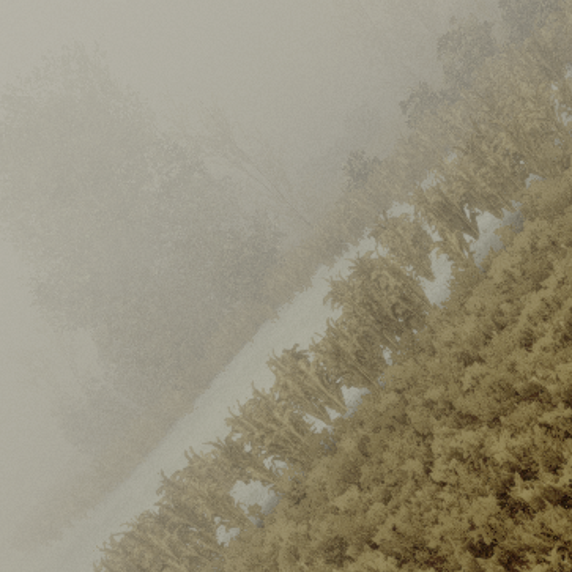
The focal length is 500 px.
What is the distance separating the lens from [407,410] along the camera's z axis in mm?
8427

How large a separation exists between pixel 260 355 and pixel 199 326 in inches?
403

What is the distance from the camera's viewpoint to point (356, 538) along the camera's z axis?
24.6 feet

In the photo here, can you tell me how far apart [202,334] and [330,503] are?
25.2 metres

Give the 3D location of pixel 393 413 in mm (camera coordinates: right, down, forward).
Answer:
(1948, 2332, 8779)

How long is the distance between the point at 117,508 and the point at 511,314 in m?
24.6

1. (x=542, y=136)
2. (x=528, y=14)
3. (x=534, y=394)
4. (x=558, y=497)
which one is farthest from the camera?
(x=528, y=14)

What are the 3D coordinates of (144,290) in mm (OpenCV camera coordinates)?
(-8753, 575, 33696)

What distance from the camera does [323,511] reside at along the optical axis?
8824 millimetres

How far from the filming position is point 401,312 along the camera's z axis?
11.7 meters

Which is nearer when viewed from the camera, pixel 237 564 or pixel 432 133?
pixel 237 564

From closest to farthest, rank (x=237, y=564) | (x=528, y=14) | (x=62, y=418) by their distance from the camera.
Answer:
(x=237, y=564), (x=528, y=14), (x=62, y=418)

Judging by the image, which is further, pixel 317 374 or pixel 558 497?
pixel 317 374

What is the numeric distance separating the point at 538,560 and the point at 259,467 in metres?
6.88

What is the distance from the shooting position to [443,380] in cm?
870

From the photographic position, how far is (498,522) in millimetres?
5174

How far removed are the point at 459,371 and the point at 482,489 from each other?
311cm

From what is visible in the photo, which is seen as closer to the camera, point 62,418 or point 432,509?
point 432,509

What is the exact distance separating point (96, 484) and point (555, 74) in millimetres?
30772
